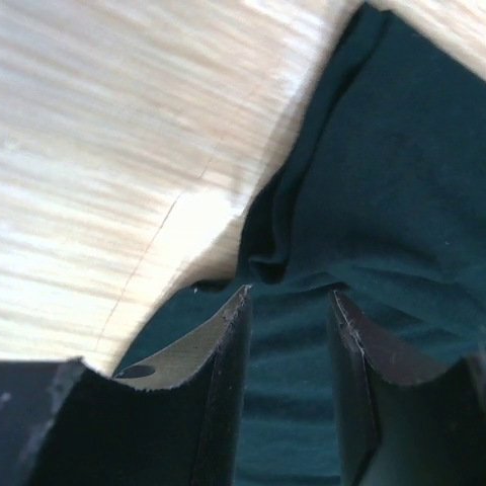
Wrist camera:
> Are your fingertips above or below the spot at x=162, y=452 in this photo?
Above
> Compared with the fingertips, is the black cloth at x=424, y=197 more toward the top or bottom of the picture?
Top
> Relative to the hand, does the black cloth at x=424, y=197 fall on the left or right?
Right
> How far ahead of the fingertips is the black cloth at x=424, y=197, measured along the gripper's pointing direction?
2.4 inches
